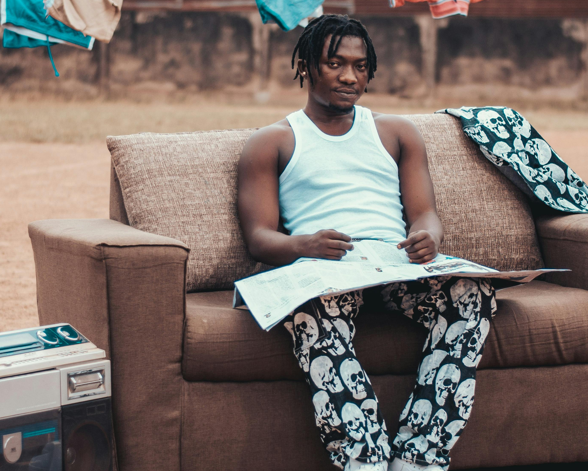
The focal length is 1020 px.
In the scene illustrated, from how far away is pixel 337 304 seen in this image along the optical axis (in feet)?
9.43

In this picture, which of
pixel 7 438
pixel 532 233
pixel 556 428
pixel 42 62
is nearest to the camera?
pixel 7 438

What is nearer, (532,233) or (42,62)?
(532,233)

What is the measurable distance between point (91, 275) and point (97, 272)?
47 millimetres

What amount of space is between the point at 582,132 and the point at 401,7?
29.5 ft

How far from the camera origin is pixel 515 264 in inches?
144

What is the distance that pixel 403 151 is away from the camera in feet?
11.1

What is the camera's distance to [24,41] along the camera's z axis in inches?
224

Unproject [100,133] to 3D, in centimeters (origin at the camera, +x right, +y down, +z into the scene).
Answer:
(-278, -147, 1469)

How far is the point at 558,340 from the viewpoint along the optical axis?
3073 millimetres

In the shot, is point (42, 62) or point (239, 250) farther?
point (42, 62)

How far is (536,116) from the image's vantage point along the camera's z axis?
18424 millimetres

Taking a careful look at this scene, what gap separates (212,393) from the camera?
2.95m

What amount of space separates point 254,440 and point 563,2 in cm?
2079

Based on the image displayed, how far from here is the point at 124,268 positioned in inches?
111

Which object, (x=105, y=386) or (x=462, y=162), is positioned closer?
(x=105, y=386)

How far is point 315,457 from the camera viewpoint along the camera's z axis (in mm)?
3042

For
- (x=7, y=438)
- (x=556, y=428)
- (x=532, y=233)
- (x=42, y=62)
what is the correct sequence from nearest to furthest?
(x=7, y=438) < (x=556, y=428) < (x=532, y=233) < (x=42, y=62)

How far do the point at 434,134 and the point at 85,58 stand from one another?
17478 millimetres

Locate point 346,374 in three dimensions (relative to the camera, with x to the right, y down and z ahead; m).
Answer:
(0.15, 0.38, 2.83)

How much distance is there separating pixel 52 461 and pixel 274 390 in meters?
0.65

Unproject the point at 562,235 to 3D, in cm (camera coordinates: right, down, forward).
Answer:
(94, 0, 351)

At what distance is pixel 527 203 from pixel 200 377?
1495 millimetres
